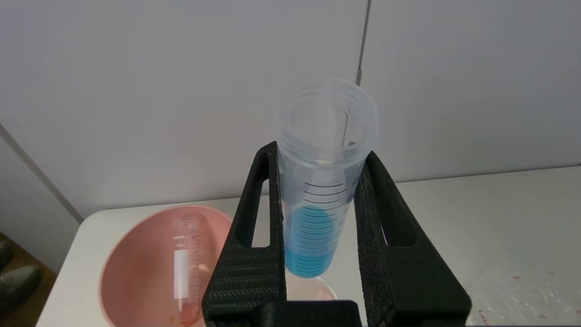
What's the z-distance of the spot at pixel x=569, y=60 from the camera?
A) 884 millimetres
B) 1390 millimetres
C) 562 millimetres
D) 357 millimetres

D

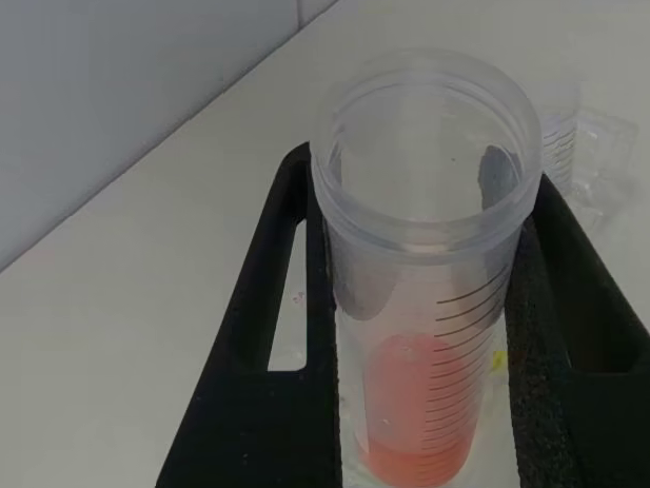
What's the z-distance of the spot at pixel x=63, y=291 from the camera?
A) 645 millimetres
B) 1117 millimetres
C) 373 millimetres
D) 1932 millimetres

C

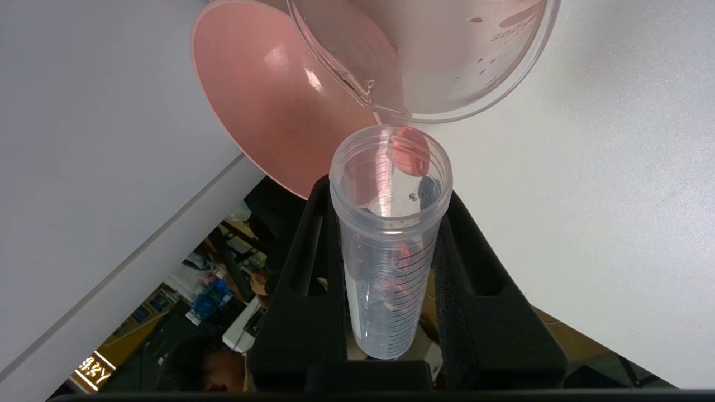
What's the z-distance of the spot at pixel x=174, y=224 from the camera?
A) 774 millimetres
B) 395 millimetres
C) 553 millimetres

B

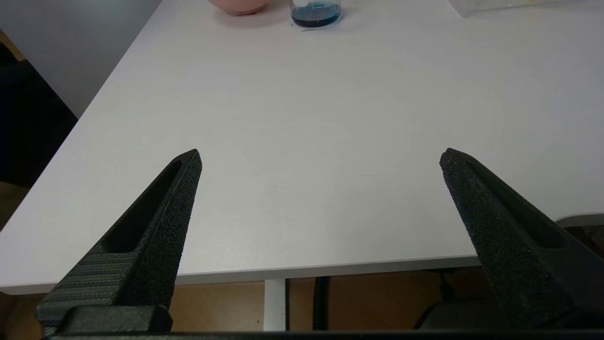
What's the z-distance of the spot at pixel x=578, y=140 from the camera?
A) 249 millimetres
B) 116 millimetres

A

